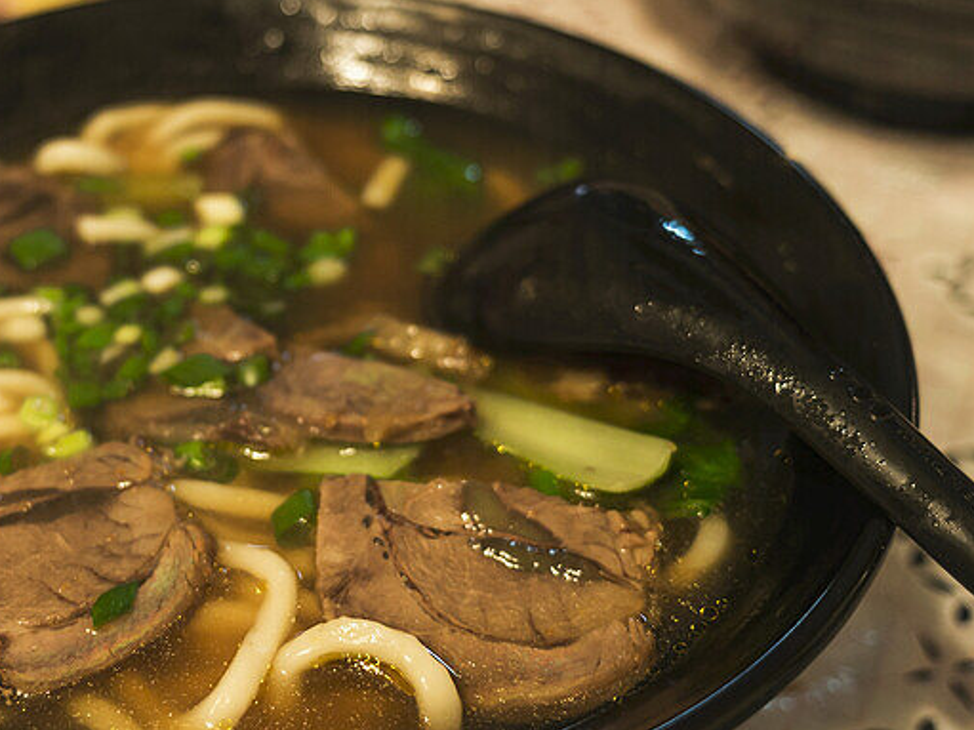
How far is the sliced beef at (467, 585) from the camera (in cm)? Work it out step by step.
Endpoints: (317, 593), (648, 593)
Actual size ~ 6.9 cm
Apparent size = 648 - 317 = 331 px
Focal length ~ 1910 px
Distance = focal length * actual size / apparent size = 1910 * 6.9 / 331 = 39.8 cm
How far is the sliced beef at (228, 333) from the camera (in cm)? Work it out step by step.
Endpoints: (191, 322), (279, 352)
Actual size ~ 2.2 cm
Apparent size = sqrt((279 - 191)**2 + (352 - 322)**2) = 93 px
Distance = focal length * actual size / apparent size = 1910 * 2.2 / 93 = 45.2 cm
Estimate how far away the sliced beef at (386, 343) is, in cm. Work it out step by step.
Endpoints: (315, 329), (491, 371)
Actual size ~ 4.3 cm
Apparent size = sqrt((491 - 315)**2 + (371 - 329)**2) = 181 px
Distance = focal length * actual size / apparent size = 1910 * 4.3 / 181 = 45.4 cm
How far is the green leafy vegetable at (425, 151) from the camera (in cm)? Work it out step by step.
Endpoints: (380, 124), (478, 191)
Actual size ~ 3.1 cm
Apparent size = sqrt((478 - 380)**2 + (191 - 124)**2) = 119 px
Distance = focal length * actual size / apparent size = 1910 * 3.1 / 119 = 49.8 cm
